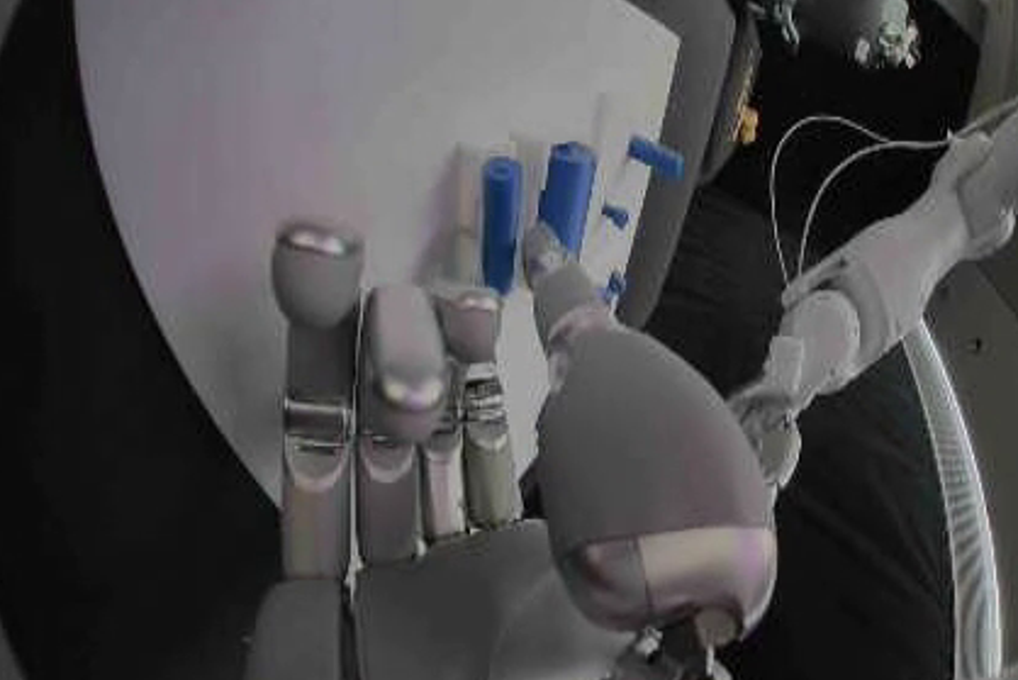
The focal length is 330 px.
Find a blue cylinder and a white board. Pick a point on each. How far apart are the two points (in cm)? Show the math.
Blue cylinder: at (566, 191), depth ≈ 14.5 cm
White board: at (327, 20), depth ≈ 6.4 cm
Difference in the image plane ≈ 7.6 cm
Depth difference = 14.5 - 6.4 = 8.1 cm
Distance = √(difference in the image plane² + depth difference²) = √(7.6² + 8.1²) = 11.1 cm
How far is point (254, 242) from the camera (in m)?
0.075
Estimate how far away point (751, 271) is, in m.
1.710
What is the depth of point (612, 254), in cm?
32.0
